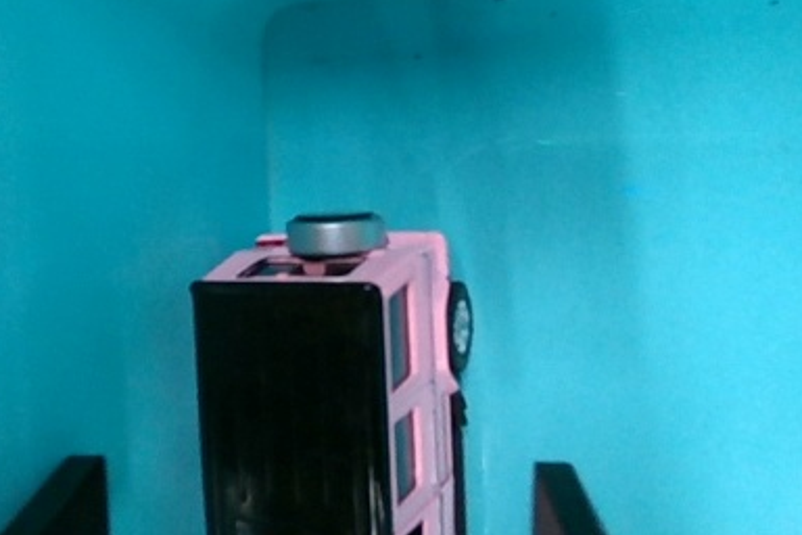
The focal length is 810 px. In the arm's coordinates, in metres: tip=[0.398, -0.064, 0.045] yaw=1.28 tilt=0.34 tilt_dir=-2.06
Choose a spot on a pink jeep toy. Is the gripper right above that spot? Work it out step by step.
Pink jeep toy: pixel (333, 458)
Where the gripper would land: (325, 485)
Error right in the image ≈ 0.005 m
Error up in the image ≈ 0.009 m
Image right, in the arm's axes = (cos(yaw), sin(yaw)) = (cos(1.28), sin(1.28)) = (0.287, 0.958)
Image up, in the arm's axes = (-sin(yaw), cos(yaw)) = (-0.958, 0.287)
Move = error right · image right + error up · image up = 0.005 · (0.287, 0.958) + 0.009 · (-0.958, 0.287) = (-0.007, 0.007) m
Goal = tip + move = (0.398, -0.064) + (-0.007, 0.007) = (0.391, -0.057) m
Distance to move = √((-0.007)² + 0.007²) = 0.010 m
Lined up (within 0.02 m)? 0.010 < 0.02, so yes
